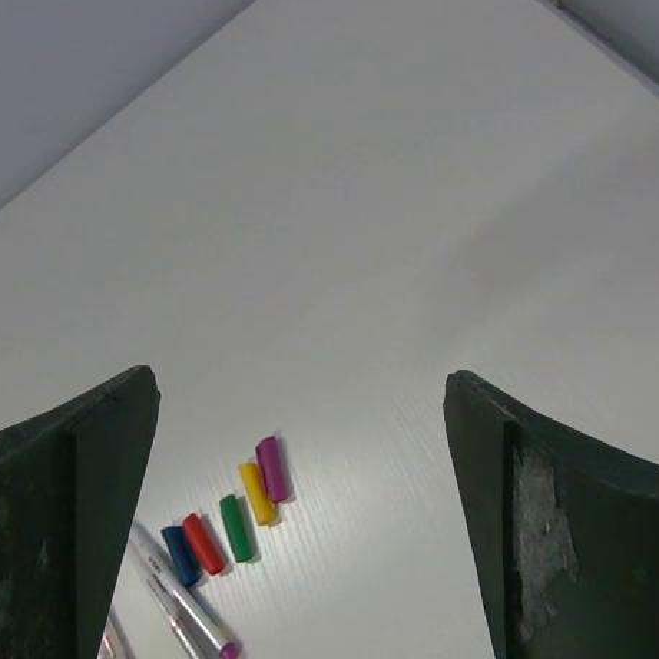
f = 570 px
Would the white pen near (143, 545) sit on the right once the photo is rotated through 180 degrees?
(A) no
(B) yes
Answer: (B)
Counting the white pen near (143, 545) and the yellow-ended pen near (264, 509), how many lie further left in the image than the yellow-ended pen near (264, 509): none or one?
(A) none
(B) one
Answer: (B)
